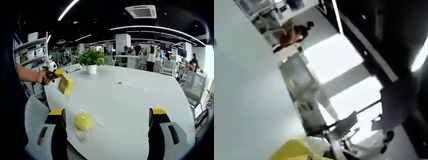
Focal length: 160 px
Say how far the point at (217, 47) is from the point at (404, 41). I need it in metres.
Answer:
3.48 metres
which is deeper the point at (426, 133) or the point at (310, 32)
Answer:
The point at (310, 32)
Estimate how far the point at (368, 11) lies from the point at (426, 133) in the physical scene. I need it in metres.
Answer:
3.39 metres
